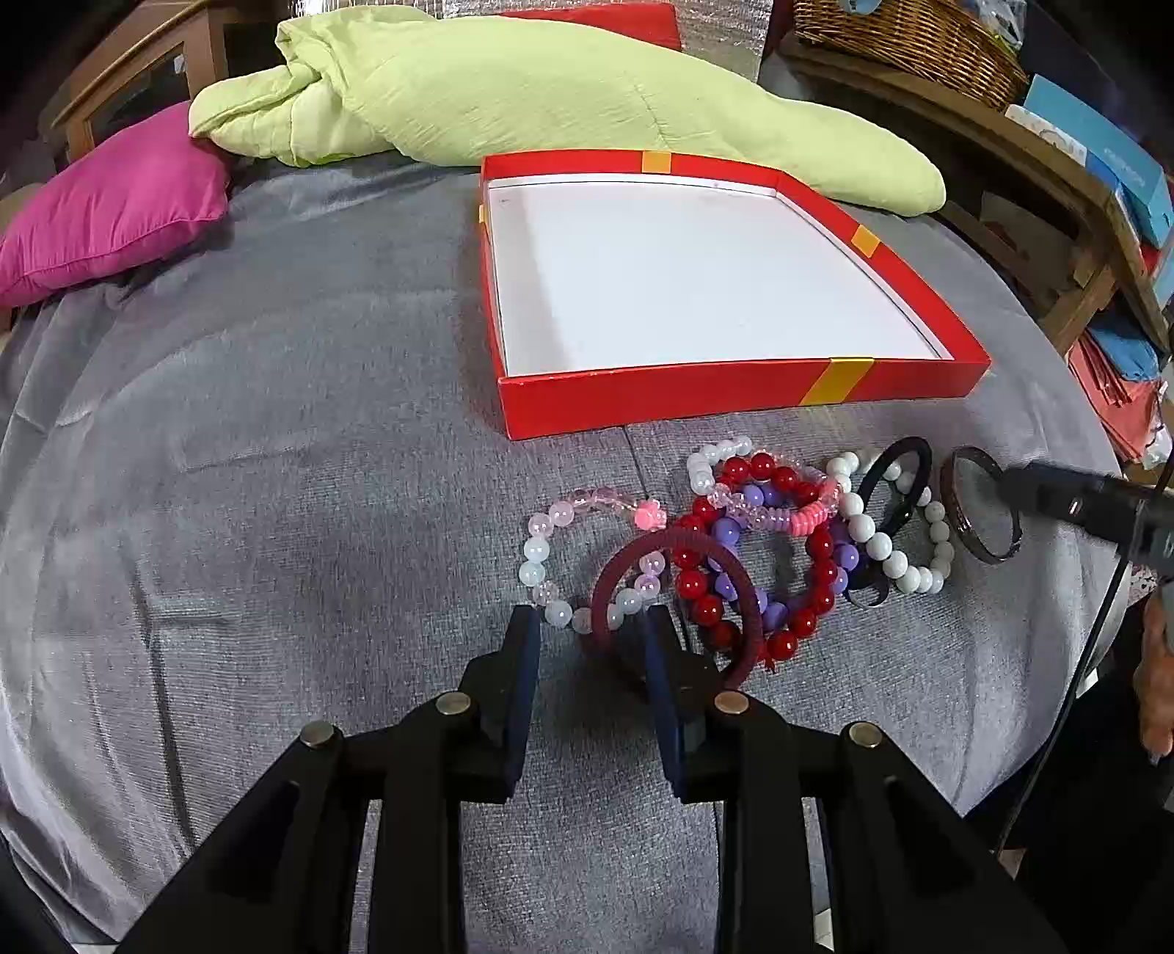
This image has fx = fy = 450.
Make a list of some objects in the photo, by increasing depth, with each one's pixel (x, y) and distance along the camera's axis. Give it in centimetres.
1. red bead bracelet: [795, 621], 12.1 cm
2. white bead bracelet: [908, 579], 13.3 cm
3. dark bangle bracelet: [868, 573], 13.8 cm
4. pink white bead bracelet: [648, 514], 14.2 cm
5. pink white bead bracelet: [759, 489], 14.3 cm
6. dark bangle bracelet: [956, 517], 15.3 cm
7. red white box: [620, 287], 20.6 cm

